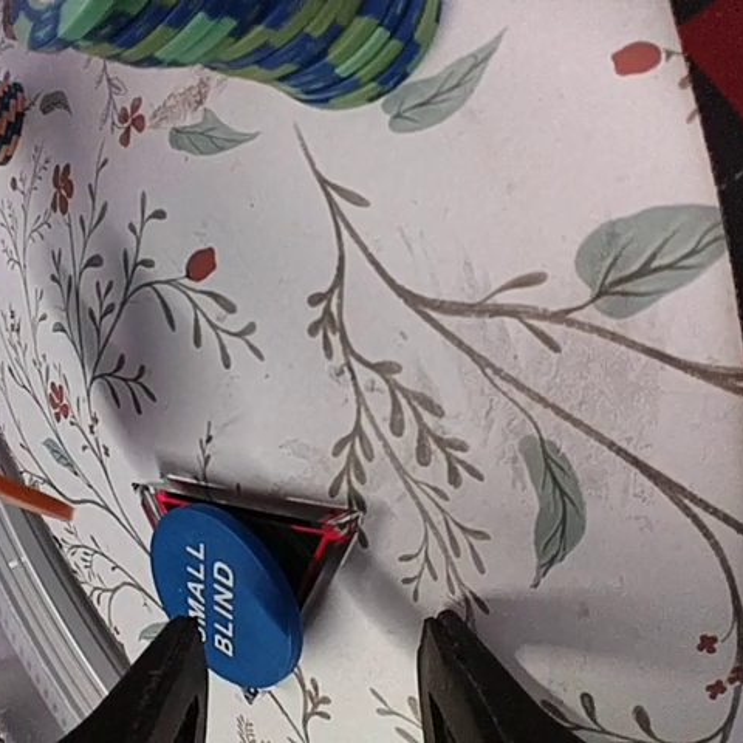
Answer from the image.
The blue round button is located 0.029 m from the end effector's fingertips.
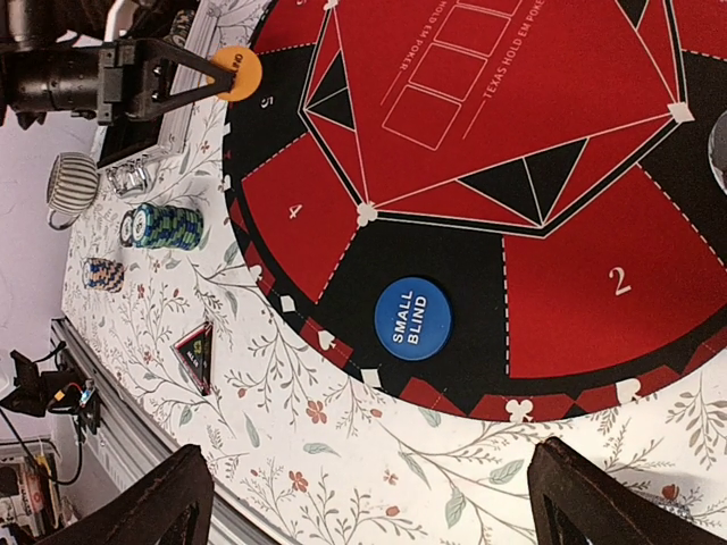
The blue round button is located 0.134 m from the end effector's fingertips.
